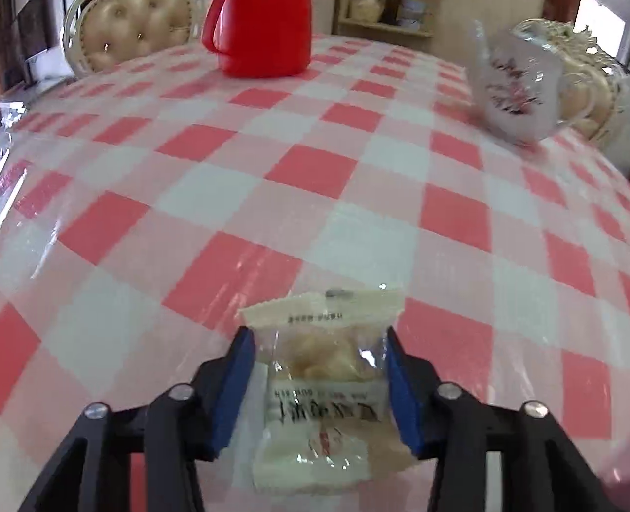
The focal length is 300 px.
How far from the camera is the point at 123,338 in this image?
0.401 feet

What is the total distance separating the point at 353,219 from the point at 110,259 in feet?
0.496

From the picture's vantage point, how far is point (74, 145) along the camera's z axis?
9.45 inches

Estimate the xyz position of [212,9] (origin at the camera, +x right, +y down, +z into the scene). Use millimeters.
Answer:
(-128, -308, 270)

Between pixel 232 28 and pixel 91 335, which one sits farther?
pixel 232 28

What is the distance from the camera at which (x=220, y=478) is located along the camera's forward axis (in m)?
0.090

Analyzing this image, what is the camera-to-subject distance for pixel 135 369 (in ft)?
0.372

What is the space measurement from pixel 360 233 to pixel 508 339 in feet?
0.352

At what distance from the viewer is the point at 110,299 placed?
134mm

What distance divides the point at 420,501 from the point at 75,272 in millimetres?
214

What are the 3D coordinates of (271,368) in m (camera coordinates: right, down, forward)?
(-0.017, 0.045, 0.114)

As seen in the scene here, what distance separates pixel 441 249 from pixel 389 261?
38 millimetres

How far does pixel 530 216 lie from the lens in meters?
0.212

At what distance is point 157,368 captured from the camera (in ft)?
0.380

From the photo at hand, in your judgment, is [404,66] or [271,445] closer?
[271,445]

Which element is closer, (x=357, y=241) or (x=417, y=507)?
(x=417, y=507)

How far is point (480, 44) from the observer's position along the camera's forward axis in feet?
0.926

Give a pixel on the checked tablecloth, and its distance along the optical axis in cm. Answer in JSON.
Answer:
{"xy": [268, 191], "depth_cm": 19.8}
